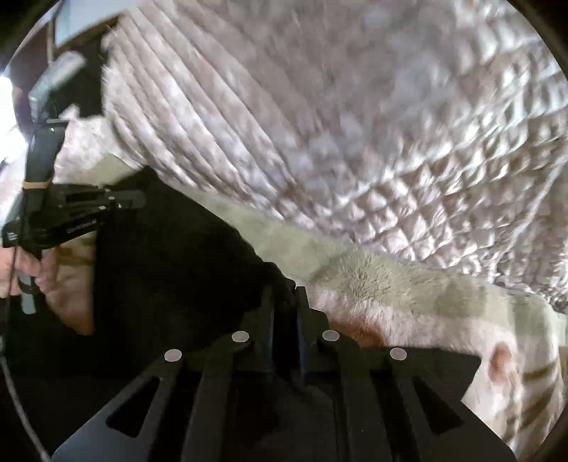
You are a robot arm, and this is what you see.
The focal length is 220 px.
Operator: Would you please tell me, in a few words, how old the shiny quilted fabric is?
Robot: Sorry, I can't tell its age.
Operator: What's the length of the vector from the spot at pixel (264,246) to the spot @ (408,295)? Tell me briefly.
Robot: 16.2 cm or so.
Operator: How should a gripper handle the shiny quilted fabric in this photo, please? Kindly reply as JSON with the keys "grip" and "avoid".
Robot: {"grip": "pinch a fold or an edge gently", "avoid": "snagging or pulling the stitching"}
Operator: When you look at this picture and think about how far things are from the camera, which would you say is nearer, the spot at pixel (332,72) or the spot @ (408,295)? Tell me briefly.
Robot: That would be the spot at pixel (332,72).
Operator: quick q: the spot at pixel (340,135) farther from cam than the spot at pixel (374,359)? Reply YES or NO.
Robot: YES.
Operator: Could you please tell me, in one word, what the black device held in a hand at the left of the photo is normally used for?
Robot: Gripping
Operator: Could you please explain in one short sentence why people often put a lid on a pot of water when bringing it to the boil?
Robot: A lid traps heat, so the water boils sooner.
